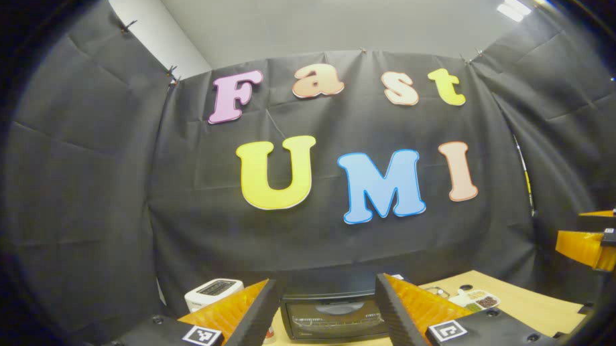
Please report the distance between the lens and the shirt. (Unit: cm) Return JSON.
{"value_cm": null}
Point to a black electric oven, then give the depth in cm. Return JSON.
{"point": [332, 317], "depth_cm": 41.1}
